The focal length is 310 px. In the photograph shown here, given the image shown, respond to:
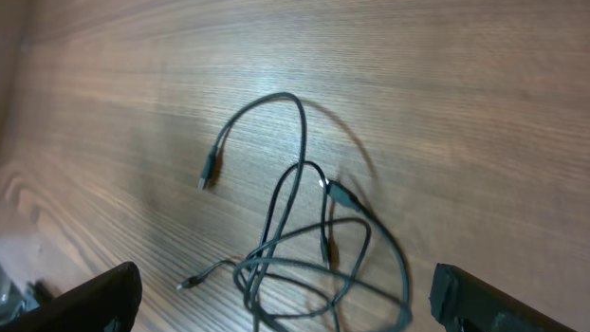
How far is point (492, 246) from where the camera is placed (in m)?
0.194

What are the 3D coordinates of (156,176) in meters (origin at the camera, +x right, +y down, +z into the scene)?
(-0.179, 0.014, 0.394)

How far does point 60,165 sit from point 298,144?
525 mm

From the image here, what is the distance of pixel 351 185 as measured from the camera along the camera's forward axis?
0.818 feet

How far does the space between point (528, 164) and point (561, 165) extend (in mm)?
15

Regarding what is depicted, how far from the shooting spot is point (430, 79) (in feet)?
0.734

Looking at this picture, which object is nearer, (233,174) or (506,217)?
(506,217)

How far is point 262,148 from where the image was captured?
11.92 inches

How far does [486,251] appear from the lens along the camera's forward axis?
19.5cm

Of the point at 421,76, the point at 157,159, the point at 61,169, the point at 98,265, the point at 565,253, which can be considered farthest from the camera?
the point at 61,169

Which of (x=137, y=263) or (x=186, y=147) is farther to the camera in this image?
(x=137, y=263)

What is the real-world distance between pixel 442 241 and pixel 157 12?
0.457m

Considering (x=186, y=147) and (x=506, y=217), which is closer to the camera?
(x=506, y=217)

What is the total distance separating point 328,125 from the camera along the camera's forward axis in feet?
0.870

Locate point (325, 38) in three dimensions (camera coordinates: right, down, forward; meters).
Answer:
(0.028, -0.115, 0.276)

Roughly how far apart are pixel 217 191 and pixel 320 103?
14.6 cm

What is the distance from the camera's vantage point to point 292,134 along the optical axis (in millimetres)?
285

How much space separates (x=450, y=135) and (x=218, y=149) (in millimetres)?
227

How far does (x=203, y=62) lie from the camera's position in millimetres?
365

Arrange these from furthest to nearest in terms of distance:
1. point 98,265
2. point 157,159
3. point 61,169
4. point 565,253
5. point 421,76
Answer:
point 61,169
point 98,265
point 157,159
point 421,76
point 565,253

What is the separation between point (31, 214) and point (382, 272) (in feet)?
2.376

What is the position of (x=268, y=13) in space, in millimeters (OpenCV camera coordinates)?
(-27, -157, 316)

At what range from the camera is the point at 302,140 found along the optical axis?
27.8 cm
